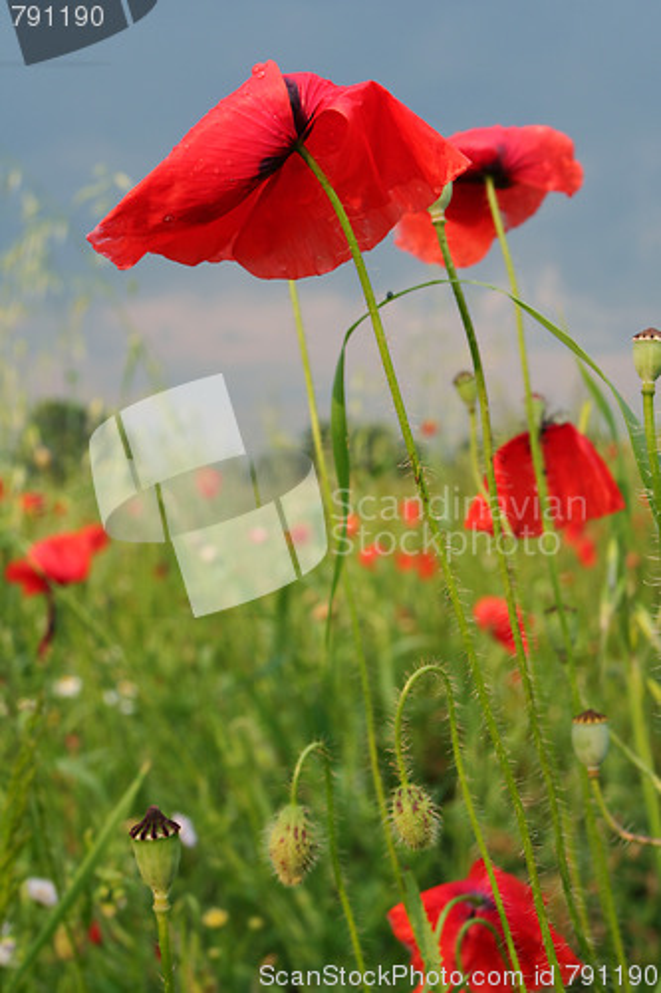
depth check: the green seed pod at 157,852 vs the large red poppy at 276,185, which is farther large red poppy
What does the green seed pod at 157,852 measure lengthwise (cm)? Just the number. 1.8
How long is the large red poppy at 276,185, measured along its longest visible side (cm)? Just the number. 7.5
